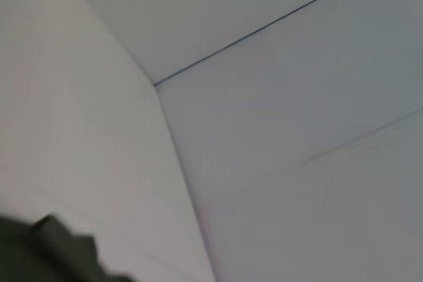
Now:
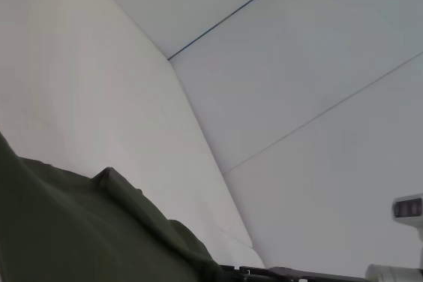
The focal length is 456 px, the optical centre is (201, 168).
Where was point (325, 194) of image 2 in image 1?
[300, 249]
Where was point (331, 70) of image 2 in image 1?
[320, 119]
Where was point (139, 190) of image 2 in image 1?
[91, 238]
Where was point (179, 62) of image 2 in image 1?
[165, 90]
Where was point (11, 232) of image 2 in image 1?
out of view
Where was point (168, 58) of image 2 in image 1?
[153, 84]
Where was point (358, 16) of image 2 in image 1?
[353, 67]
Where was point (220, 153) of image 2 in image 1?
[196, 190]
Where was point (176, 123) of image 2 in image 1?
[152, 155]
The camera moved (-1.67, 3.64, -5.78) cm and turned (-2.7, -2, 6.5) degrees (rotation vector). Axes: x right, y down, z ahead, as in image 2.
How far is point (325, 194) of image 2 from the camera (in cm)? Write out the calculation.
In image 1: (300, 249)
Lens distortion: small
With the camera's turn undone = (300, 249) rotated by (2.7, 2, -6.5) degrees = (323, 215)
Parallax in y = 215 - 194 = 21 px
Pixels from centre = 215 - 168 = 47 px
Depth = (focal length * move down - pixels from centre * move ahead) / parallax = (456 * 3.64 - 47 * (-5.78)) / 21 = (1659.84 - (-271.66)) / 21 = 1931.5 / 21 = 92.0 cm
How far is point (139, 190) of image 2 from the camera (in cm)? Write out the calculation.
In image 1: (91, 238)
Lens distortion: small
With the camera's turn undone = (91, 238) rotated by (2.7, 2, -6.5) degrees = (116, 227)
Parallax in y = 227 - 190 = 37 px
Pixels from centre = 227 - 168 = 59 px
Depth = (focal length * move down - pixels from centre * move ahead) / parallax = (456 * 3.64 - 59 * (-5.78)) / 37 = (1659.84 - (-341.02)) / 37 = 2000.86 / 37 = 54.1 cm
